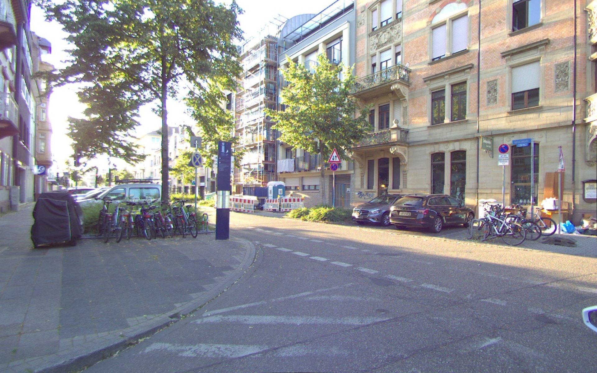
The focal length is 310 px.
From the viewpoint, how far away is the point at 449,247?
842 cm

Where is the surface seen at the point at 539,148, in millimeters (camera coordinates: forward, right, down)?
(14207, 11058, -1789)

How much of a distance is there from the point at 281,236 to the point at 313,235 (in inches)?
43.5

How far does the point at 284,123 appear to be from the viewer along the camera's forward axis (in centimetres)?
1707

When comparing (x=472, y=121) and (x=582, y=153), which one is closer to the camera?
(x=582, y=153)

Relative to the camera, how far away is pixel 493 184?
1568cm

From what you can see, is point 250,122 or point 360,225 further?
point 250,122

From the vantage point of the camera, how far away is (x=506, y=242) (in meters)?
9.51

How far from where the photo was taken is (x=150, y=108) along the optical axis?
14.9 meters

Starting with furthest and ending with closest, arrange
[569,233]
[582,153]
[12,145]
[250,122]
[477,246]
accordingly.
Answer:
1. [250,122]
2. [12,145]
3. [582,153]
4. [569,233]
5. [477,246]

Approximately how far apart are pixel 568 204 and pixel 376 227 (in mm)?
8500

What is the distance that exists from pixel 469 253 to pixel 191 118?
12639 mm

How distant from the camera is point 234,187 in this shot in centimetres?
3964

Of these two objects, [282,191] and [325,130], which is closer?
[325,130]

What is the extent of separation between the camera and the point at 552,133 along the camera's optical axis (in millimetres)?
13838

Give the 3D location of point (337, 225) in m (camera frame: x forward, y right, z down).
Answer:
(13.60, 1.63, 1.57)

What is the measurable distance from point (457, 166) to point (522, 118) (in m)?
7.76

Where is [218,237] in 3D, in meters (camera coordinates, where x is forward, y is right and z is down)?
(9.04, -2.44, 1.38)

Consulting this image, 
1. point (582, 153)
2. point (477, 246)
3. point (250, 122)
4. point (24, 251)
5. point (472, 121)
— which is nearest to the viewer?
point (24, 251)

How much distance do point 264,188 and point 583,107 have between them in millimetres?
20929

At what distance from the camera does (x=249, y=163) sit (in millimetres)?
33888

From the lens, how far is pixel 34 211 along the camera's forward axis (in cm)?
669

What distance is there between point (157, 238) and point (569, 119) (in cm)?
1691
